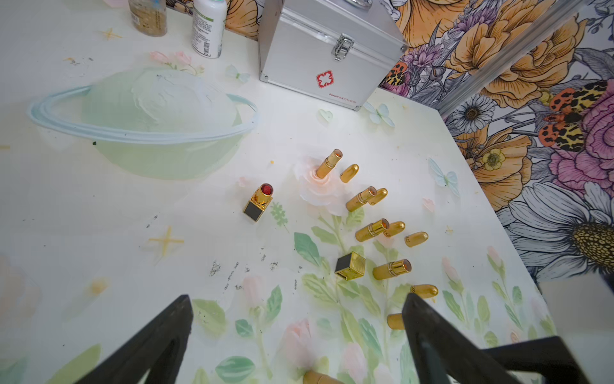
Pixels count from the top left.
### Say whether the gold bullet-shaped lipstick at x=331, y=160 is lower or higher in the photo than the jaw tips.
Higher.

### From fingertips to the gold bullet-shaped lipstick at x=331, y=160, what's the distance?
Roughly 278 millimeters.

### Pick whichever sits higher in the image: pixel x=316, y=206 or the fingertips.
Pixel x=316, y=206.

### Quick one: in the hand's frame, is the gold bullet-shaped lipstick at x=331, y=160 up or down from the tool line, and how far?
Down: 38 millimeters.

